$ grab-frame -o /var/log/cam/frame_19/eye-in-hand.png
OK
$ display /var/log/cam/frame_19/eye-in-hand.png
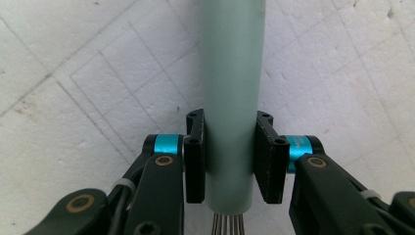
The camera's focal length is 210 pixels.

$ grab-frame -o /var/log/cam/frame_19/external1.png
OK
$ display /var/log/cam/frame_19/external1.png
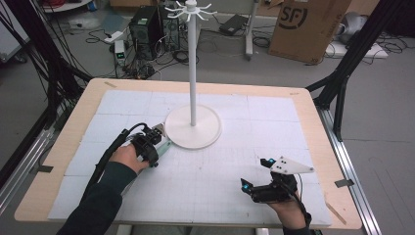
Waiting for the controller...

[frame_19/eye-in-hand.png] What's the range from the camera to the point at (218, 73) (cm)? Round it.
7
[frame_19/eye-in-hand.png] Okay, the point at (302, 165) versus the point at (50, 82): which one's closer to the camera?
point at (302, 165)
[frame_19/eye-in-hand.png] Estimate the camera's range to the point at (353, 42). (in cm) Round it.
10
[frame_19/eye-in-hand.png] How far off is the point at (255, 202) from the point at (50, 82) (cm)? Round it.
12
